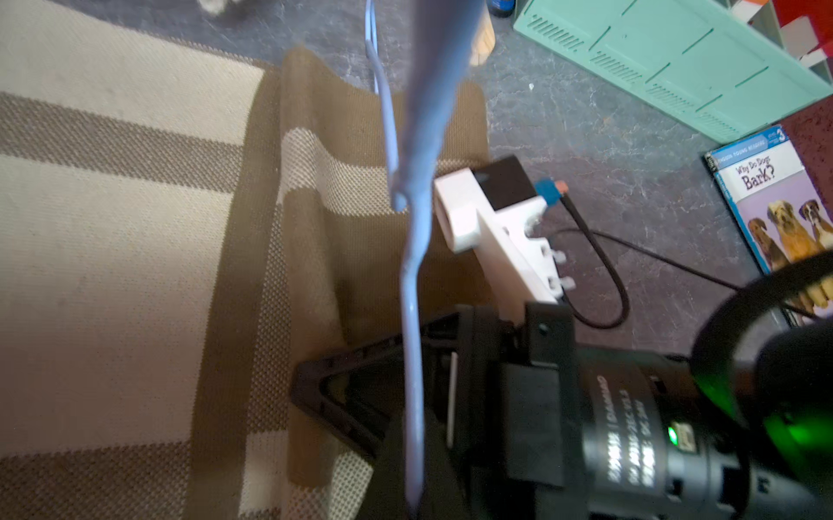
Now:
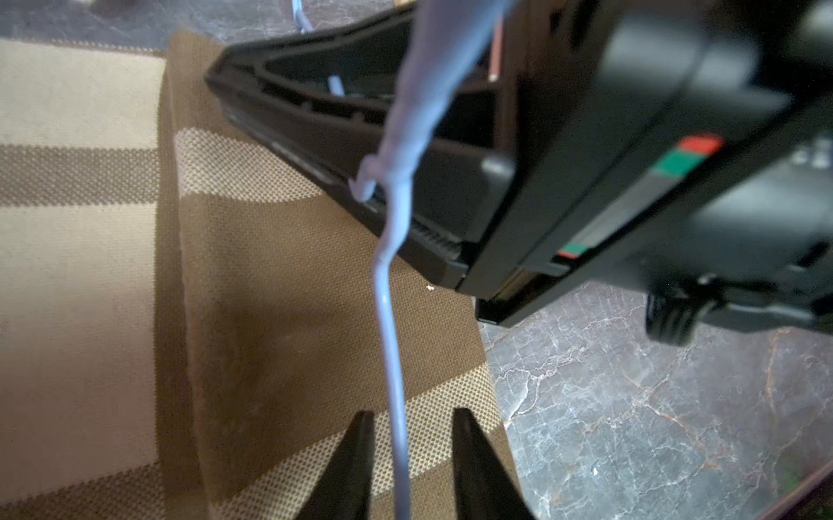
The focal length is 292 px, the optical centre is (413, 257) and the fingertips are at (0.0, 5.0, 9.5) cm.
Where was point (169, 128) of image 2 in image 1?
[276, 130]
